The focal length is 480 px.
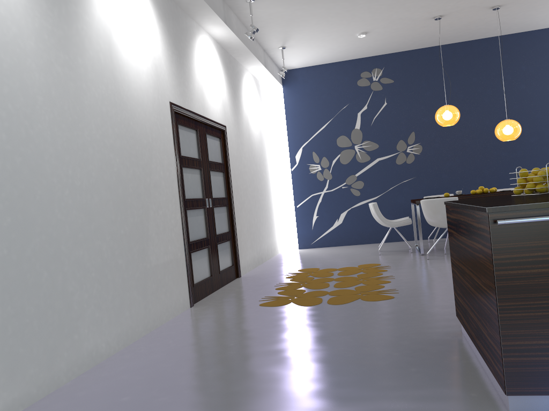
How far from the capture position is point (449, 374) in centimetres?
241

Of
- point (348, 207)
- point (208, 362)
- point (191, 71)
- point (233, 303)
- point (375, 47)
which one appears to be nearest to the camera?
point (208, 362)

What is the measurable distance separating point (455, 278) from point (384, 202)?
19.7ft

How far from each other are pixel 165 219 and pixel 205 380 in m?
1.99

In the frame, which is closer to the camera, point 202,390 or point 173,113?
point 202,390

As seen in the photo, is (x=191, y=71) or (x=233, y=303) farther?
(x=191, y=71)

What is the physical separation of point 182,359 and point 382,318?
1.51 metres

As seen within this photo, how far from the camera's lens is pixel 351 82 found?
8965 millimetres

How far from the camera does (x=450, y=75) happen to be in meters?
8.58

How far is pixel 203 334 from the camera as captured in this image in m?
3.67

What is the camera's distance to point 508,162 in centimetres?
841

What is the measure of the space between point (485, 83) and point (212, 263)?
6064mm

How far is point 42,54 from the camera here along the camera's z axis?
2.92 metres

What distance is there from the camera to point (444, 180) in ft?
28.4

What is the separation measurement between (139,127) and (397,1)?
4221 millimetres

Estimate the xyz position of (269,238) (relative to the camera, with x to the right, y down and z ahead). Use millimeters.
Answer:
(-80, 576, 8308)

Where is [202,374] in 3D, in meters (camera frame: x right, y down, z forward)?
(-0.42, 0.99, 2.77)

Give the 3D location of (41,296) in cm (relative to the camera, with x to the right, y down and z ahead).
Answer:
(-133, 52, 272)

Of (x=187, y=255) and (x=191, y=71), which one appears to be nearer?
(x=187, y=255)

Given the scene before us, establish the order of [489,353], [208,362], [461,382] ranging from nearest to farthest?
[489,353] < [461,382] < [208,362]

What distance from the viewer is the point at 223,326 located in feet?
12.7

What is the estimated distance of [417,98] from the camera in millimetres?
8716

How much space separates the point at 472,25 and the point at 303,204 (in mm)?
4210
